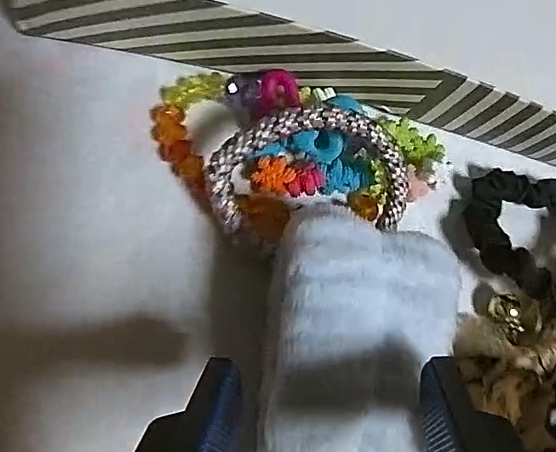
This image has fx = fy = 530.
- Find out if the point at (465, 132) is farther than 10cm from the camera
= Yes.
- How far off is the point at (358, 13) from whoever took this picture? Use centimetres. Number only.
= 20
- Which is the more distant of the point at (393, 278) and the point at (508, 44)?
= point at (508, 44)
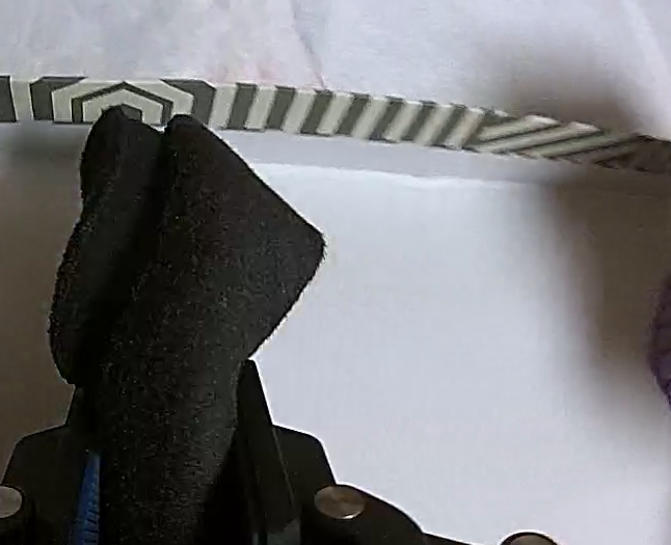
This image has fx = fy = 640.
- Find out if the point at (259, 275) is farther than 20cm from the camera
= No.
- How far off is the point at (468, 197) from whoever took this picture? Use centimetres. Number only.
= 21
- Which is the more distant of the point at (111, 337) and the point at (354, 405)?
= point at (354, 405)
